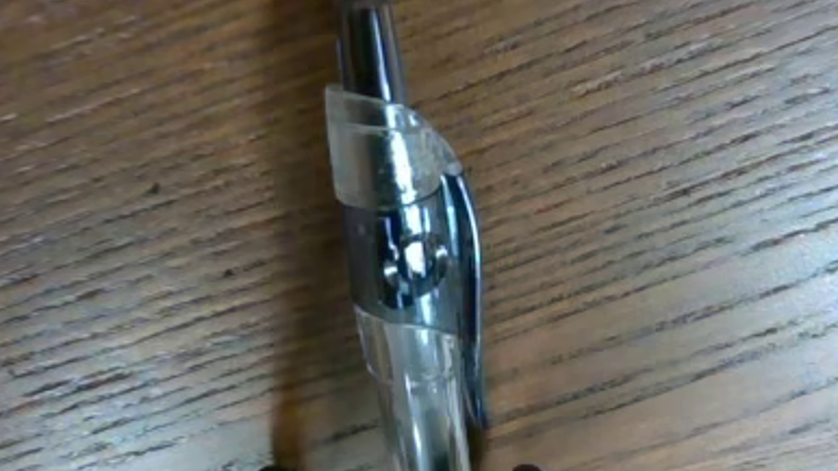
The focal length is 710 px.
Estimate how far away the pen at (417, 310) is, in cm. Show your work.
Physical size ≈ 1.5 cm
Opposite edges: (357, 320), (481, 300)
Size in the image = √((481 - 357)² + (320 - 300)²) = 126 px
Depth = focal length × physical size / size in the image = 710 × 1.5 / 126 = 8.5 cm
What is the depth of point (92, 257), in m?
0.083
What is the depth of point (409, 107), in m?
0.071
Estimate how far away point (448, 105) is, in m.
0.077
